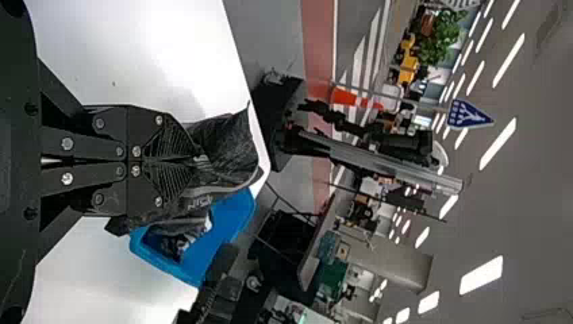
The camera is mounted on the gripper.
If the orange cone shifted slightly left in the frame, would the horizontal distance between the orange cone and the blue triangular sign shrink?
no
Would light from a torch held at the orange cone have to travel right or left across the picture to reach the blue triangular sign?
right
